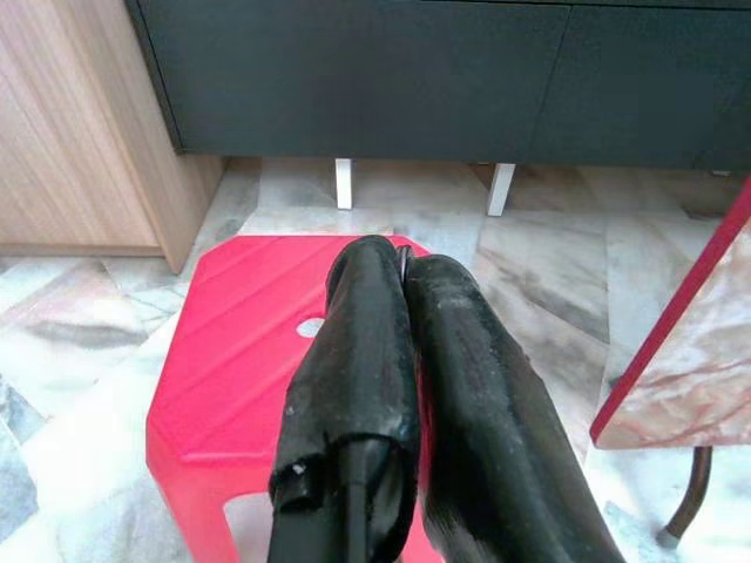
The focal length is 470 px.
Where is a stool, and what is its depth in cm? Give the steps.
Pixel: (254, 353)
Edge pixels: (178, 524), (282, 237)
Apparent size = √((282 - 178)² + (524 - 237)²) = 305 px
True size ≈ 29.6 cm
Distance from the camera = focal length · true size / apparent size = 470 · 29.6 / 305 = 45.6 cm
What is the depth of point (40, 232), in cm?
100.5
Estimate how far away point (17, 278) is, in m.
1.08
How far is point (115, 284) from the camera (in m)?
1.07
